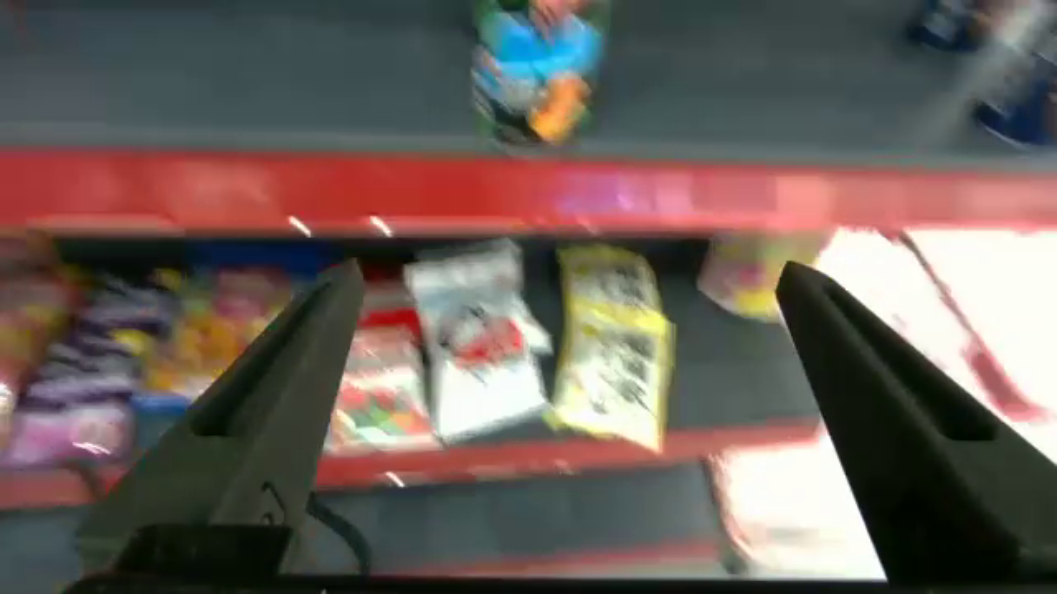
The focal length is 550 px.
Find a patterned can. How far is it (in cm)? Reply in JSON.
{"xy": [537, 66], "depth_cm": 25.8}
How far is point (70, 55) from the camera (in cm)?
31.9
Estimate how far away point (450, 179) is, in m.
0.296
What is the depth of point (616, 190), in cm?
31.4
